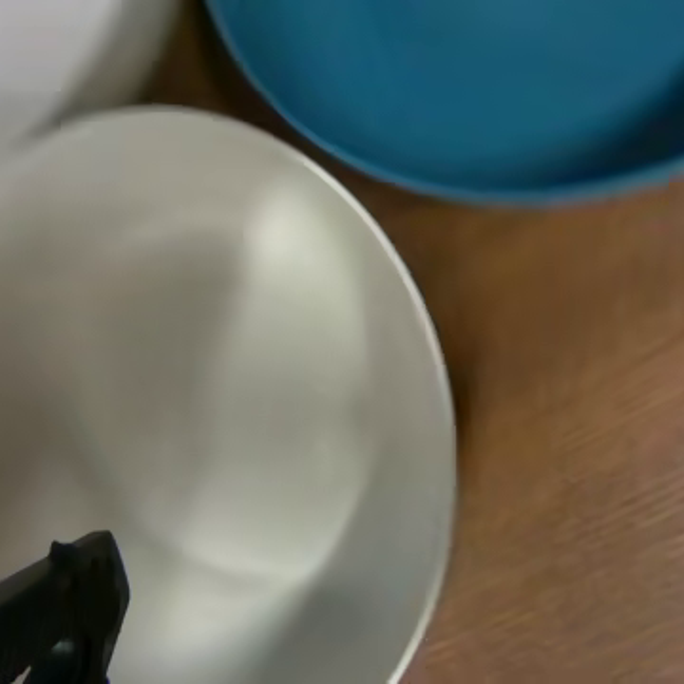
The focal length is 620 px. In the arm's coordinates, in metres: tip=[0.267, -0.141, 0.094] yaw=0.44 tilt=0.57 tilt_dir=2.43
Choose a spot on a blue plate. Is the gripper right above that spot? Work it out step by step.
Blue plate: pixel (491, 101)
Going straight down, the gripper lands at: (505, 479)
Offset right in the picture: about -0.003 m
Offset up in the picture: about 0.123 m
Picture right, in the arm's axes = (cos(yaw), sin(yaw)) = (cos(0.44), sin(0.44)) = (0.905, 0.426)
Picture up, in the arm's axes = (-sin(yaw), cos(yaw)) = (-0.426, 0.905)
Move = offset right * picture right + offset up * picture up = -0.003 * (0.905, 0.426) + 0.123 * (-0.426, 0.905) = (-0.055, 0.110) m
New position = tip + move = (0.267, -0.141) + (-0.055, 0.110) = (0.212, -0.031) m
Distance to move = sqrt((-0.055)^2 + 0.110^2) = 0.123 m
Lined up (within 0.02 m)? 0.123 >= 0.02, so no
